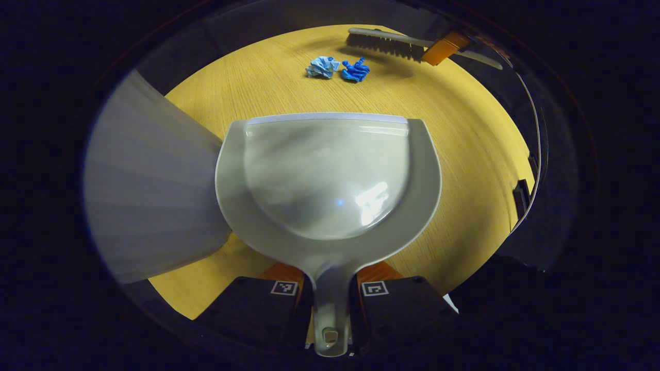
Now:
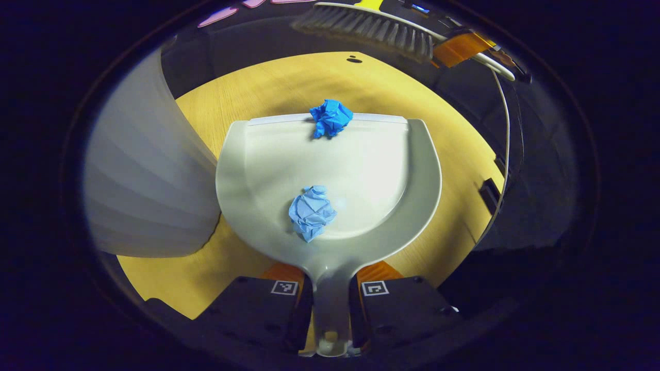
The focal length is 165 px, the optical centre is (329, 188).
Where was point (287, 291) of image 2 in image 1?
on the gripper
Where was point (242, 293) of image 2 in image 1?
on the gripper
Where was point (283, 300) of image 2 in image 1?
on the gripper
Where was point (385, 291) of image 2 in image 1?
on the gripper
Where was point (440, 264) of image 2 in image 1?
[452, 266]
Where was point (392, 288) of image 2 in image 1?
on the gripper
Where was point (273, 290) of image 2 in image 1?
on the gripper
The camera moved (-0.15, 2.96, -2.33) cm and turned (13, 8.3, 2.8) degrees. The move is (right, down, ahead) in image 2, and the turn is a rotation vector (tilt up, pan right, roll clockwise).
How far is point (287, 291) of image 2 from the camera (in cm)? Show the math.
Match in image 1: it moves with the camera, so can't triangulate
Depth ≈ 7.4 cm
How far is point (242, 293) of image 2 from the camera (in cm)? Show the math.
Match in image 1: it moves with the camera, so can't triangulate
Depth ≈ 6.2 cm
